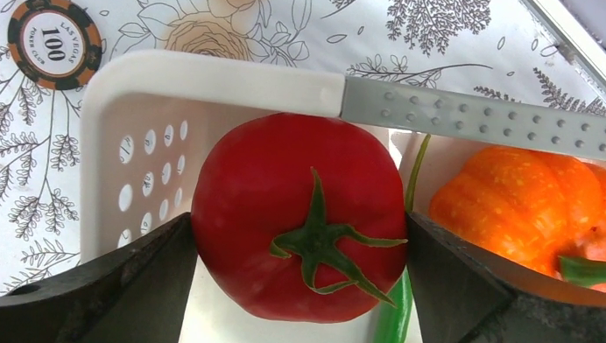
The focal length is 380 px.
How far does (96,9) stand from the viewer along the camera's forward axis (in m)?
0.17

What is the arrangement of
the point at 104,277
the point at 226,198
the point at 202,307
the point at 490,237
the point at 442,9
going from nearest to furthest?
the point at 104,277 < the point at 226,198 < the point at 490,237 < the point at 442,9 < the point at 202,307

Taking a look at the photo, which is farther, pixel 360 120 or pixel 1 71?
pixel 1 71

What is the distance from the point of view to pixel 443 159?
179mm

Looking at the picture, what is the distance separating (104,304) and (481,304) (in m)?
0.08

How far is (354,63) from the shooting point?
0.17 meters

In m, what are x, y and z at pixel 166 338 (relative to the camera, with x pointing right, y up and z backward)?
(-0.041, -0.051, -0.114)

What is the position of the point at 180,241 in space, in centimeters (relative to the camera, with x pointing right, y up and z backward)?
(-4.1, -2.3, -12.5)

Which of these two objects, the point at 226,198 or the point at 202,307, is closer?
the point at 226,198

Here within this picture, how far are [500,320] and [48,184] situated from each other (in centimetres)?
19.8

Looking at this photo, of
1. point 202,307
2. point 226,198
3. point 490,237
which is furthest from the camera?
point 202,307

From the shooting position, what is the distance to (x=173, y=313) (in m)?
0.12

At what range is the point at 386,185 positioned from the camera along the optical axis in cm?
11.9

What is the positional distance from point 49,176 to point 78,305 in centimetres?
14.1

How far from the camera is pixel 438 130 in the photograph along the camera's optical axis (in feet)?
0.32

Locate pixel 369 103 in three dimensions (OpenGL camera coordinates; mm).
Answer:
(17, 17, -96)

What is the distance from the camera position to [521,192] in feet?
0.46

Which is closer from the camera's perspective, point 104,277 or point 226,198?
point 104,277

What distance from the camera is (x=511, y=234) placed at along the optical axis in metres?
0.14

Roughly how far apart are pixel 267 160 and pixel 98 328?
6.1cm

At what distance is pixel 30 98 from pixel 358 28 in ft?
0.51

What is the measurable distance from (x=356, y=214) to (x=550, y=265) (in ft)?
0.25

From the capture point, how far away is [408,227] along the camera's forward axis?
0.454ft
